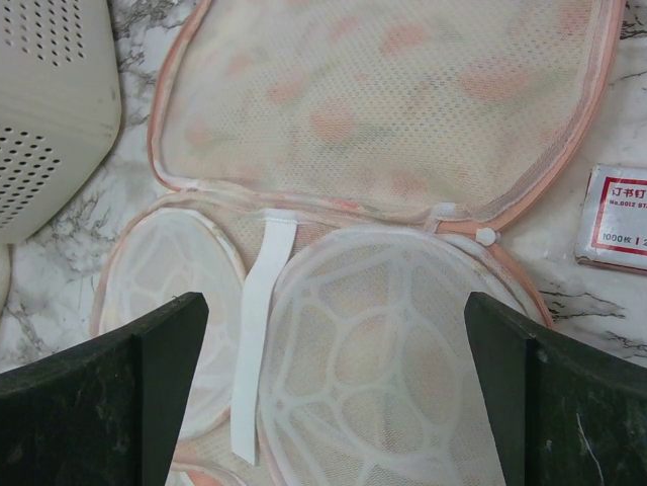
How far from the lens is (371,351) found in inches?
8.79

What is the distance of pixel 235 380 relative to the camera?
0.251 m

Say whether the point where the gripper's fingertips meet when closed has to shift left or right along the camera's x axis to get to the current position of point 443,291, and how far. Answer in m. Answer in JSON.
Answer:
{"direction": "right", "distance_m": 0.052}

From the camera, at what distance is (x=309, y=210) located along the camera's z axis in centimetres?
24.3

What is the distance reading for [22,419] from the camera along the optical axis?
6.8 centimetres

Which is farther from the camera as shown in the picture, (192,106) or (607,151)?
(192,106)

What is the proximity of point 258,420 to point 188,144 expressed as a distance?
190 millimetres

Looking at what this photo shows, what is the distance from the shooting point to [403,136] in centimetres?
20.6

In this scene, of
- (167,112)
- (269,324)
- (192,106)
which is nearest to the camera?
(269,324)

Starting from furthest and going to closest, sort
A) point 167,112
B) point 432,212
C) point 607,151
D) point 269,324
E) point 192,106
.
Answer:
1. point 167,112
2. point 192,106
3. point 269,324
4. point 432,212
5. point 607,151

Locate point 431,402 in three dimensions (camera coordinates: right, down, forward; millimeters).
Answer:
(51, 75, 203)

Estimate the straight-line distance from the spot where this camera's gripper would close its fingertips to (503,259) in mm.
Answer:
80

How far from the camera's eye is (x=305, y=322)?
0.774ft

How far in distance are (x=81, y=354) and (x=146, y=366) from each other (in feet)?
0.054

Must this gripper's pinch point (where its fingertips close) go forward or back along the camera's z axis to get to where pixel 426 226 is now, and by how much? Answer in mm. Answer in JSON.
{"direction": "forward", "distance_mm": 58}

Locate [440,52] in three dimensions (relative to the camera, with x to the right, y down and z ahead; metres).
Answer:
(0.055, -0.090, 0.203)

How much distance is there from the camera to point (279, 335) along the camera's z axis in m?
0.240

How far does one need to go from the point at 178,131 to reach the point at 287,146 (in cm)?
11.4

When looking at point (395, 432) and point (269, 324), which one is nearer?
point (395, 432)

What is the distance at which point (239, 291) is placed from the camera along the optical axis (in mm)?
257

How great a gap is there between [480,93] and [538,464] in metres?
0.155

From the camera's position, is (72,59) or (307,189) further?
(72,59)

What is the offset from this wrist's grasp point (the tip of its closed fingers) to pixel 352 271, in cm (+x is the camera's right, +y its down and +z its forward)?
(1.2, -0.5, 7.5)

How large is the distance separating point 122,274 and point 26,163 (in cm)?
11.9

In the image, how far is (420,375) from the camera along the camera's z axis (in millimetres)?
208

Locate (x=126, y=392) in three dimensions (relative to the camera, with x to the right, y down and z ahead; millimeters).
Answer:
(-43, 33, 98)

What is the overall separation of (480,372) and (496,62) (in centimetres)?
13.8
